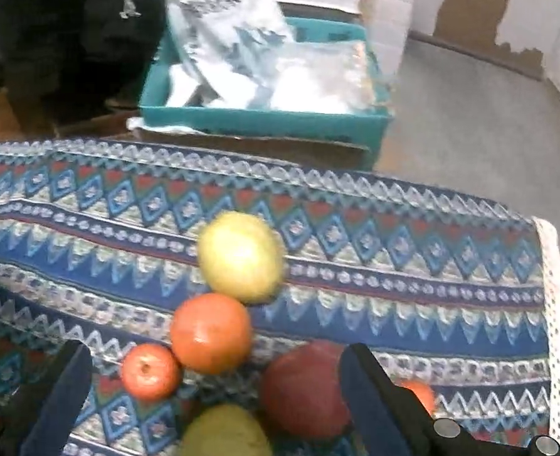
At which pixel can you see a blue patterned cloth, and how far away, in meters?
(418,281), 0.356 meters

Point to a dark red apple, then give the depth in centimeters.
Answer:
(305, 392), 23.8 centimeters

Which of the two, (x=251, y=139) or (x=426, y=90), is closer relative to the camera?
(x=251, y=139)

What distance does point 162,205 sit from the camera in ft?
1.239

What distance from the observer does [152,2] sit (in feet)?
1.696

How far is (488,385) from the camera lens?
0.292 meters

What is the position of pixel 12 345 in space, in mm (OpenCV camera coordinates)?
(-232, 103, 270)

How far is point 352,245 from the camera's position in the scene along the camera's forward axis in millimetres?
372

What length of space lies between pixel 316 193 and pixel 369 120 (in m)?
0.187

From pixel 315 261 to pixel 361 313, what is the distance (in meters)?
0.065

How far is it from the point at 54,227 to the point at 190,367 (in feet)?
0.671

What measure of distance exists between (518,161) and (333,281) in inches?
40.60

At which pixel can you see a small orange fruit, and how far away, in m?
(150, 373), 0.253 m

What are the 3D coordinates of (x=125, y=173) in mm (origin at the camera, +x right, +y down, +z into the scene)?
(-162, -59, 385)

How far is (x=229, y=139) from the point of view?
52.8 cm

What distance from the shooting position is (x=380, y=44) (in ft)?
3.400

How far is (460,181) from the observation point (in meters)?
0.969

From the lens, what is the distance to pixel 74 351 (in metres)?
0.093

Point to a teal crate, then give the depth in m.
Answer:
[267, 119], 0.505 m

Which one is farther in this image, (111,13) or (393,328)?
(111,13)

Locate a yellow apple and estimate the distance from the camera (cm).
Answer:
(240, 255), 29.8 cm

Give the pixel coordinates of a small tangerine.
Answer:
[418, 395]

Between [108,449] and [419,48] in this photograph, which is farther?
[419,48]
